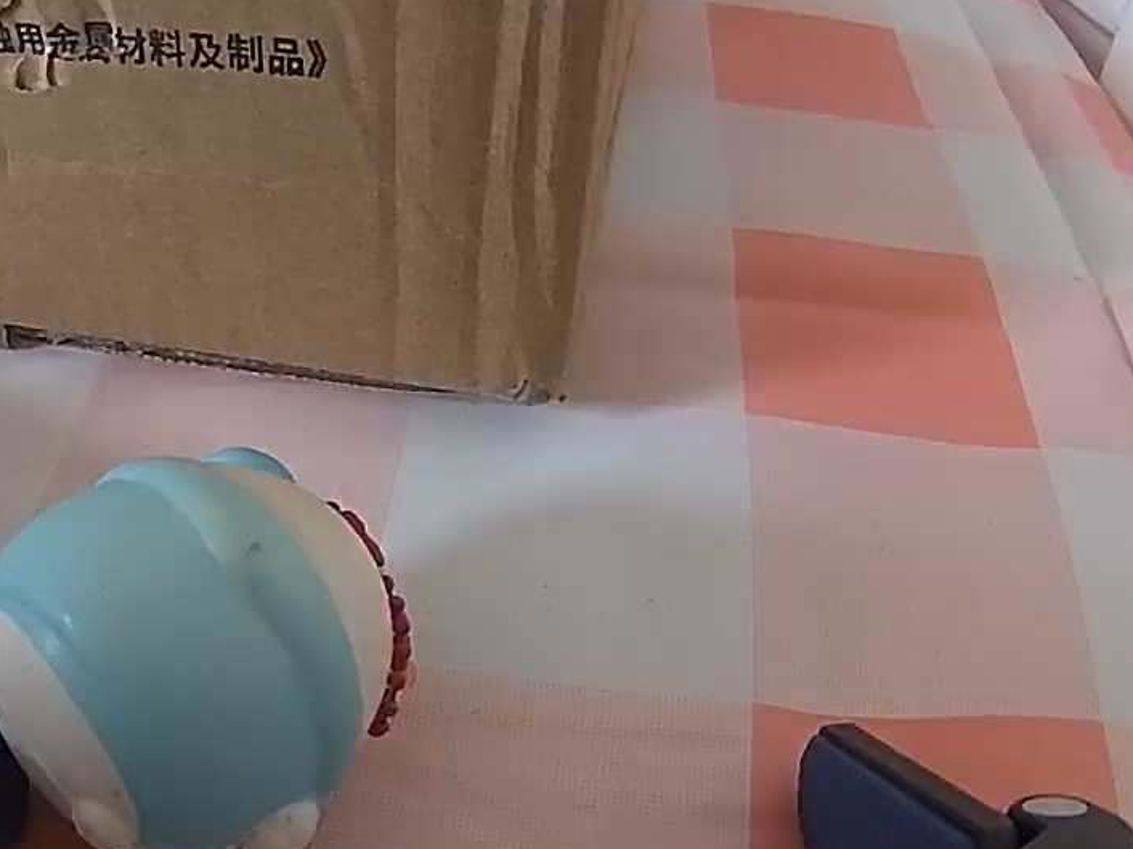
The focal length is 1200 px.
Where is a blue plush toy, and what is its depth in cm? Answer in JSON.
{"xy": [185, 645], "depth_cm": 11.8}
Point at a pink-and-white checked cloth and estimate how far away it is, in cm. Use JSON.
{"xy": [925, 443], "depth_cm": 19.5}
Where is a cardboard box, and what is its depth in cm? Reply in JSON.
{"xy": [132, 132], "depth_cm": 16.8}
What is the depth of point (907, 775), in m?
0.115
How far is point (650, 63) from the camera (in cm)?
28.6
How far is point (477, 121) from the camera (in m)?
0.156
